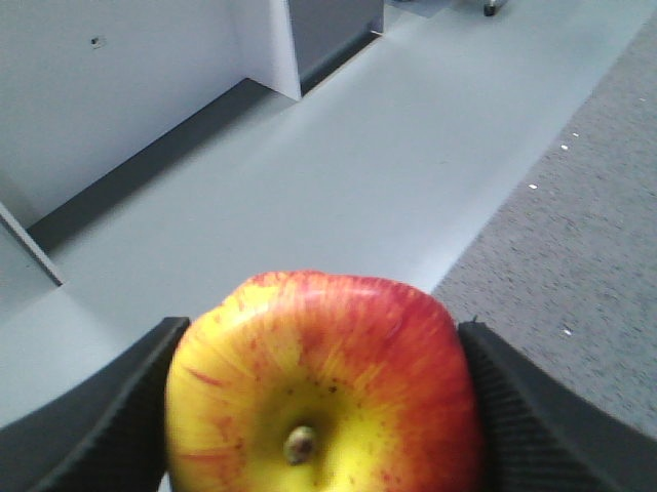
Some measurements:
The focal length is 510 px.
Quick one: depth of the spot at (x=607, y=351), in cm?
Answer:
48 centimeters.
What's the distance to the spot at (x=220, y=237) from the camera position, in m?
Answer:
1.69 meters.
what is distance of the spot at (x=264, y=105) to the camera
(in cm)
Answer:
213 centimeters.
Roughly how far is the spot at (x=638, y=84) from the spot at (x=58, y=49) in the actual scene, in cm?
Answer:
158 centimeters.
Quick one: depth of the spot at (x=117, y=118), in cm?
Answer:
186 centimeters.
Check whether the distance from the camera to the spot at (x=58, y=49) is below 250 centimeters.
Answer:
Yep.
